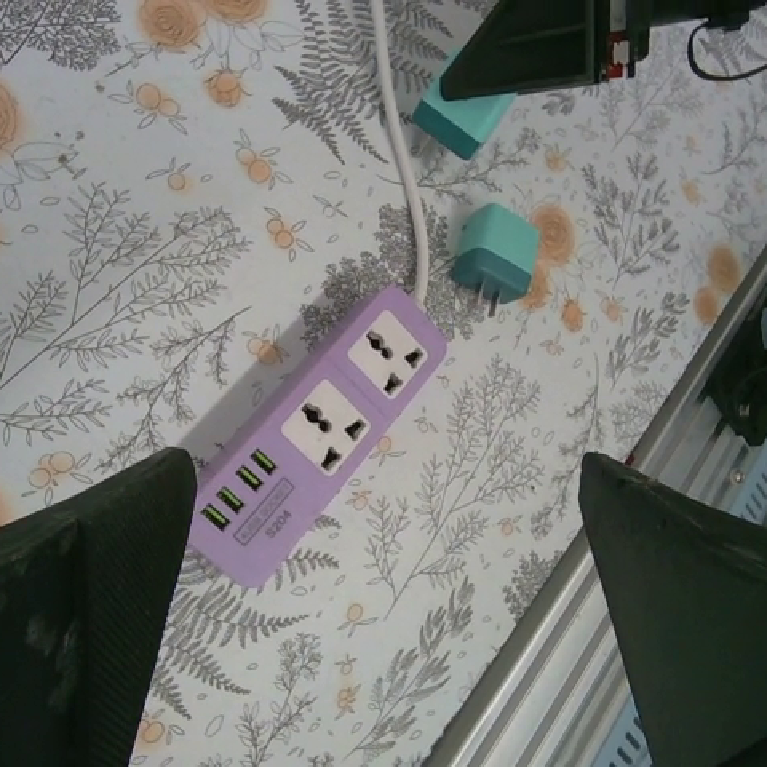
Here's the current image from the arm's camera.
Operator: If the teal plug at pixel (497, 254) and the purple socket block at pixel (259, 536) swapped places, would the teal plug end up farther right in the picture?
A: no B: yes
Robot: A
Operator: With pixel rows counted downward from the top edge, which has the smaller row number, the purple socket block at pixel (259, 536) or the teal plug?
A: the purple socket block B: the teal plug
Robot: B
Operator: Were the photo printed and hung upside down on a wall, which of the teal plug or the purple socket block at pixel (259, 536) would be seen nearer the ceiling?
A: the teal plug B: the purple socket block
Robot: B
Operator: If I'm looking into the lens and want the teal plug moved next to the purple socket block at pixel (259, 536), do I move it to my right or left?
A: left B: right
Robot: B
